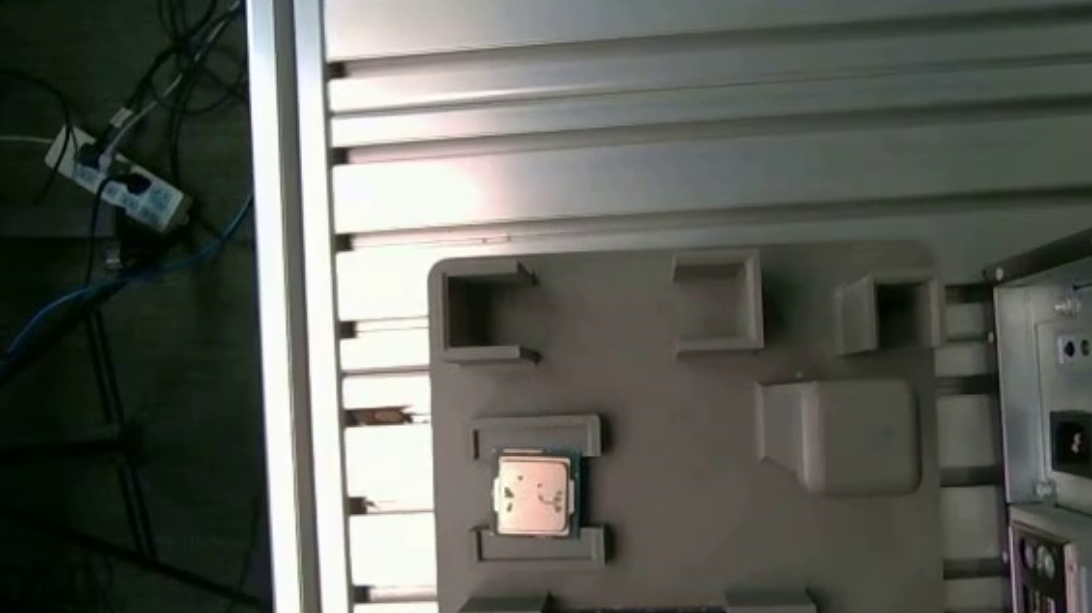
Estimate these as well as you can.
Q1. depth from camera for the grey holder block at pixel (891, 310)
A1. I'd estimate 31.8 cm.

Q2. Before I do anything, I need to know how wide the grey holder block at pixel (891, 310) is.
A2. Close to 4.2 cm.

